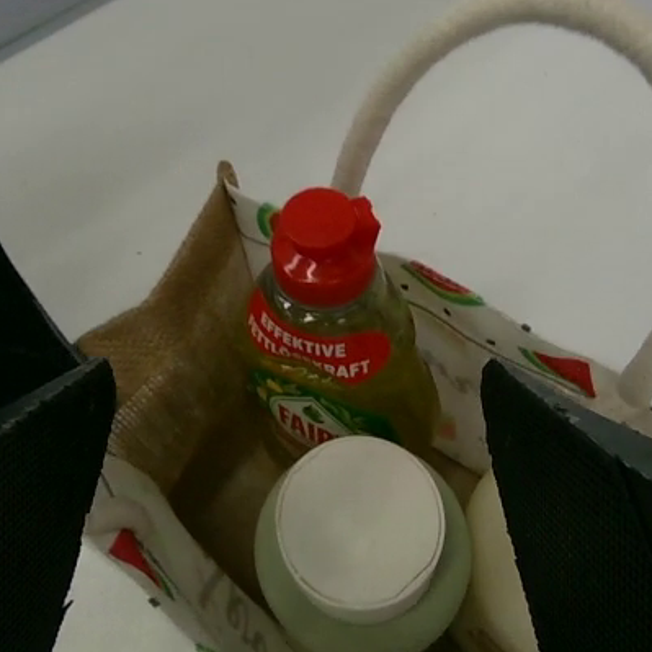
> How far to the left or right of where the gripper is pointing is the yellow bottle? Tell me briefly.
Should be 0.9 cm right.
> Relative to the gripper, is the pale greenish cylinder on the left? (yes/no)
No
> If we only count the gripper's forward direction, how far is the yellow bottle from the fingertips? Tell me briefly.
About 2.5 cm along the axis.
